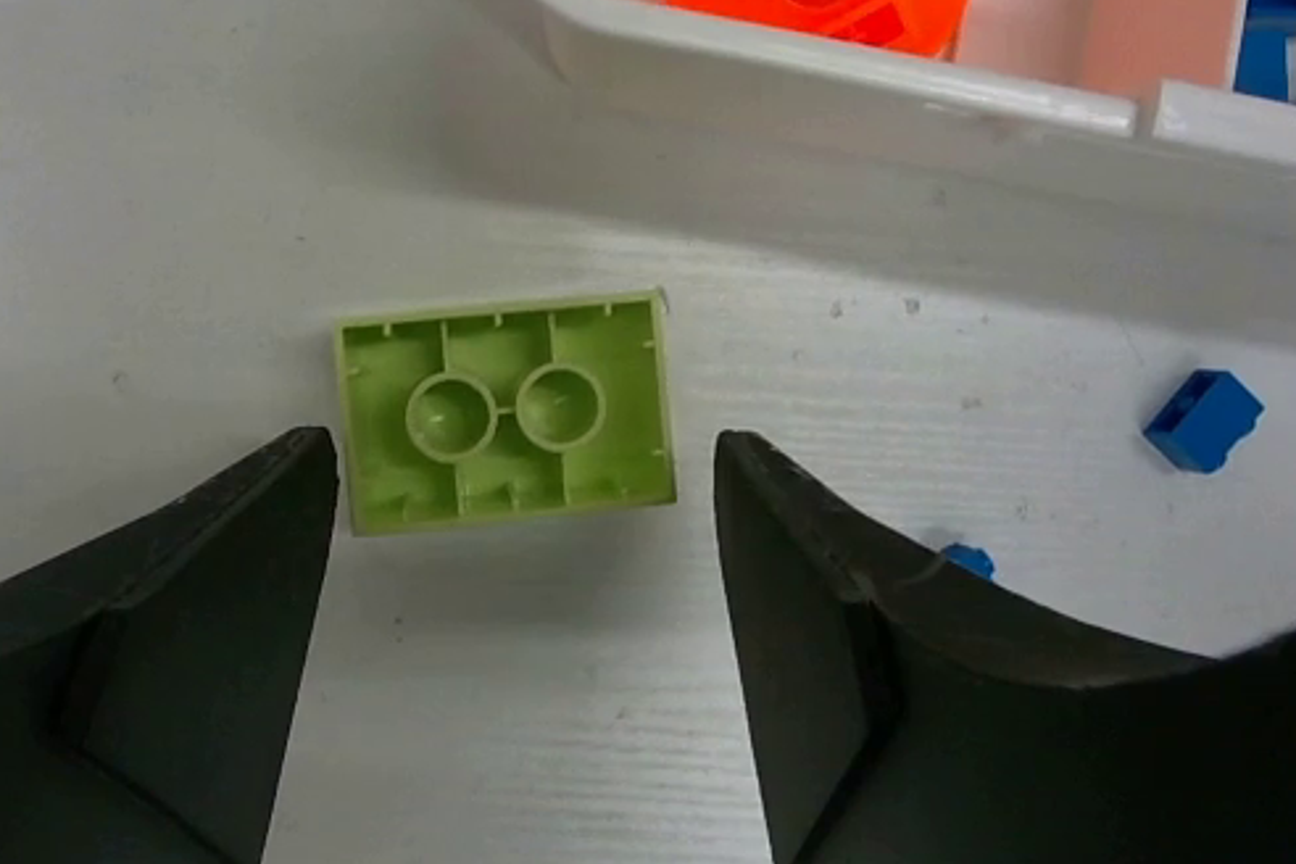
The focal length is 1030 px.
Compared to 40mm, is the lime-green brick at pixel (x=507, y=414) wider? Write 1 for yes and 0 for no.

0

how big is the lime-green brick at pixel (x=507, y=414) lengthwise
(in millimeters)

46mm

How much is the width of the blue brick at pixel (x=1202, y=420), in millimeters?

18mm

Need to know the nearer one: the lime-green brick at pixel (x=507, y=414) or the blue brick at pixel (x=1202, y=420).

The lime-green brick

